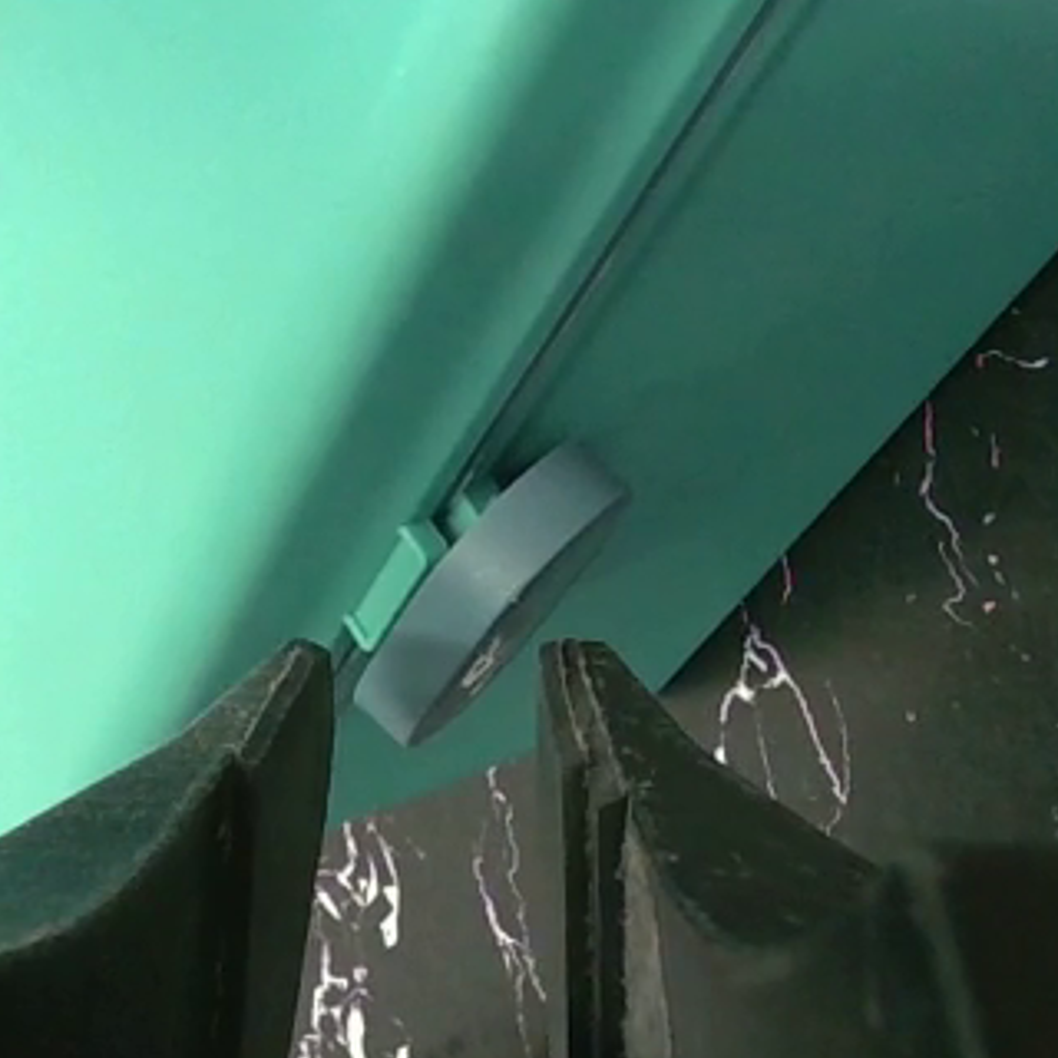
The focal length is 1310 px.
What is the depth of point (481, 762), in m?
0.256
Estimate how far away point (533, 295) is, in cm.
13.7
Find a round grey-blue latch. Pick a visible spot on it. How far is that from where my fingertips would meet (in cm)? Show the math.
Where the fingertips would meet: pixel (430, 664), depth ≈ 14.9 cm
Round grey-blue latch: pixel (533, 540), depth ≈ 15.6 cm
Ahead = object depth - fingertip depth = 15.6 - 14.9 = 0.7 cm
Right of the fingertips ≈ 1.2 cm
Down from the fingertips ≈ -1.4 cm
Straight-line distance = sqrt(ahead^2 + right^2 + down^2) = sqrt(0.7^2 + 1.2^2 + (-1.4)^2) = 2.0 cm
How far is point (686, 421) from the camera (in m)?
0.187
